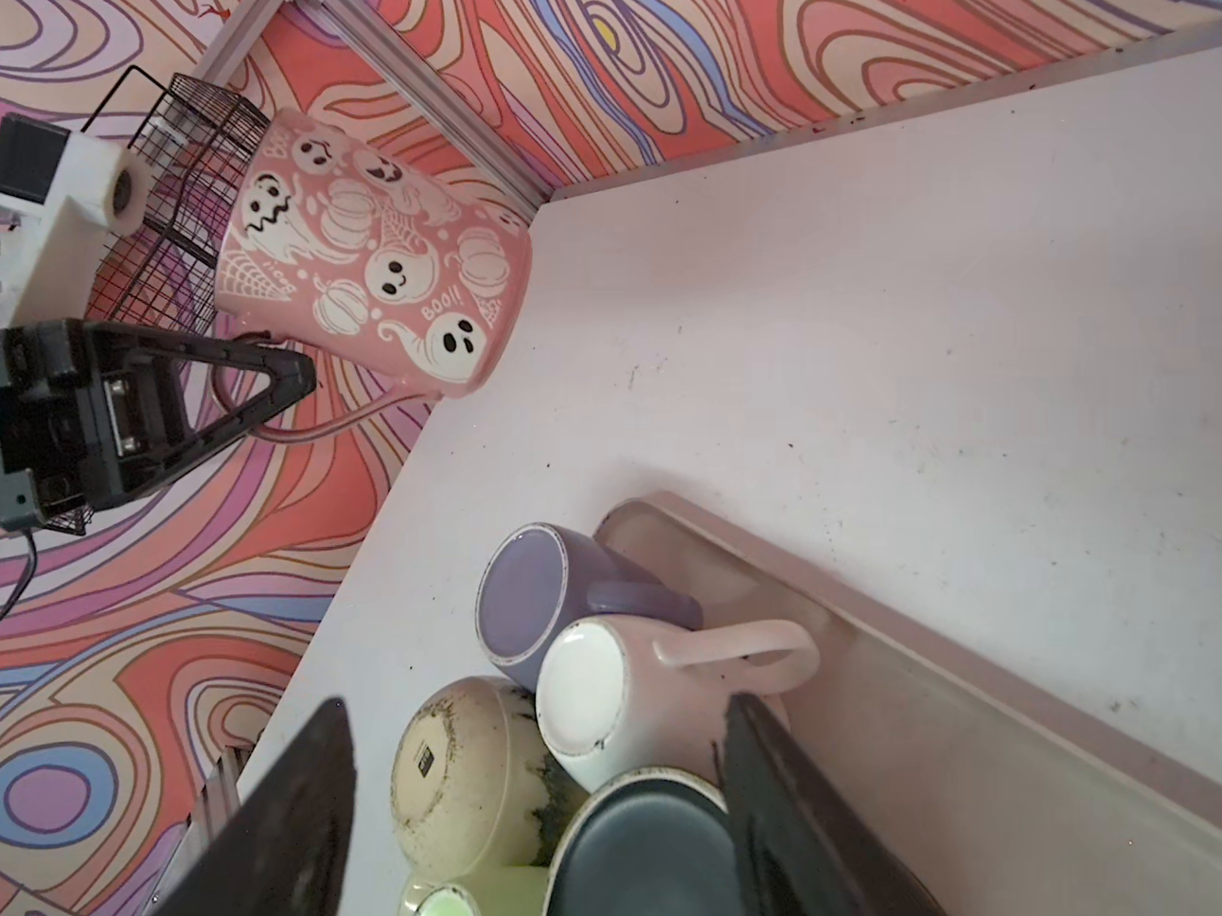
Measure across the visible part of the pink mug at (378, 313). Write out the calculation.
Real size ≈ 11.1 cm
Opposite edges: (223, 239), (491, 368)
Size in pixels = √((491 - 223)² + (368 - 239)²) = 297 px
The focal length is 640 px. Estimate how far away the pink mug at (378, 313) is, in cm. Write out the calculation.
Distance from the camera = focal length × real size / size in pixels = 640 × 11.1 / 297 = 23.9 cm
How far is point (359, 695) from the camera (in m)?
0.58
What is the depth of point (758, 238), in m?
0.48
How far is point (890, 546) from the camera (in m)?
0.31
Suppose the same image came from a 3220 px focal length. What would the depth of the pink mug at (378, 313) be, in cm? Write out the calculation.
Distance from the camera = focal length × real size / size in pixels = 3220 × 11.1 / 297 = 120.3 cm
